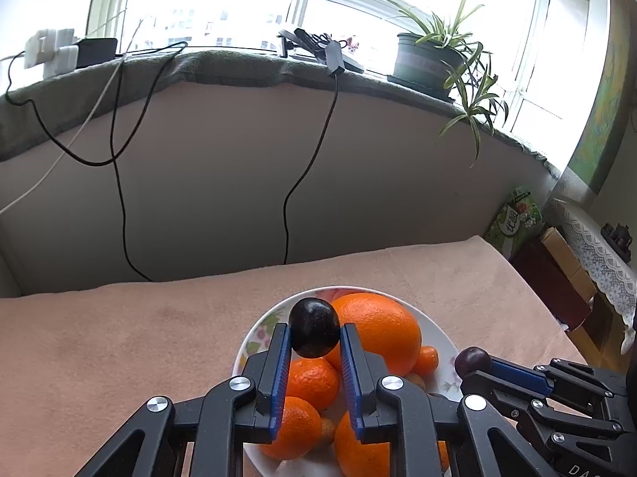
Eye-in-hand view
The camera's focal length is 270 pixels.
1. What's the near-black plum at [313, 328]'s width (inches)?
0.9
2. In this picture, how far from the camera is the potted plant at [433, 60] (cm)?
36.4
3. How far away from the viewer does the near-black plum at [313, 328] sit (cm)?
11.5
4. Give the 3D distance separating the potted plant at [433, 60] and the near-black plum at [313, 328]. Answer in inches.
20.1
